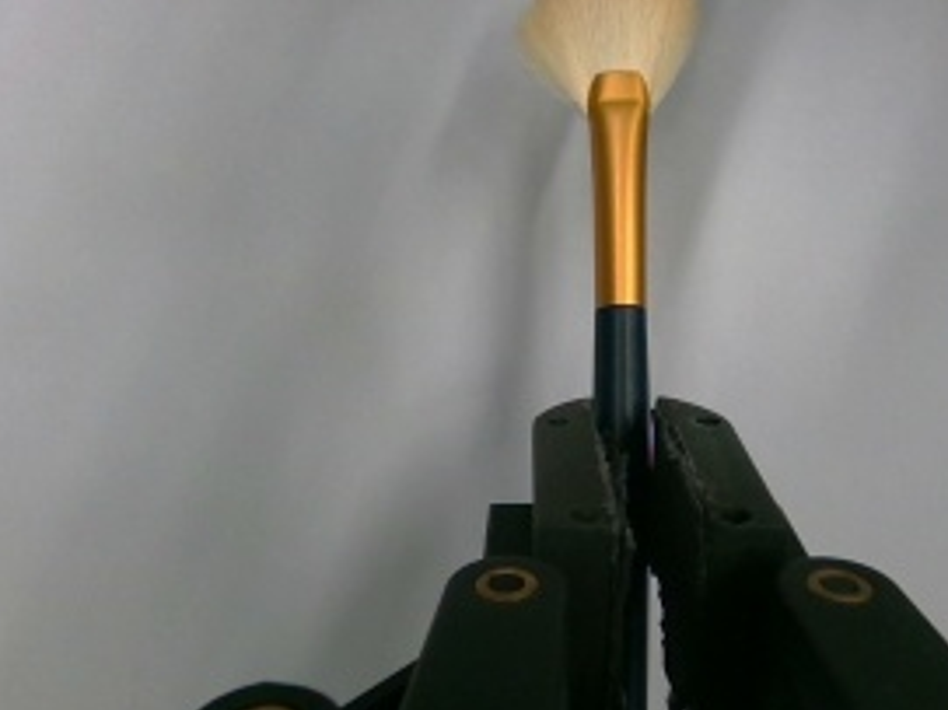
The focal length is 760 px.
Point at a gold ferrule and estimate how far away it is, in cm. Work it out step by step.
Pixel: (617, 106)
Edges: (619, 75), (619, 302)
Size in pixels = 302 − 75 = 227 px
True size ≈ 2.8 cm
Depth = focal length × true size ÷ size in pixels = 760 × 2.8 ÷ 227 = 9.4 cm
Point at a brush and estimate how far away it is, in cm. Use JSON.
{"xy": [603, 40], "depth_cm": 9.4}
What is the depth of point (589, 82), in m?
0.095
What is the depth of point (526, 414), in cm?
13.8
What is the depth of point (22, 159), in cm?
13.7
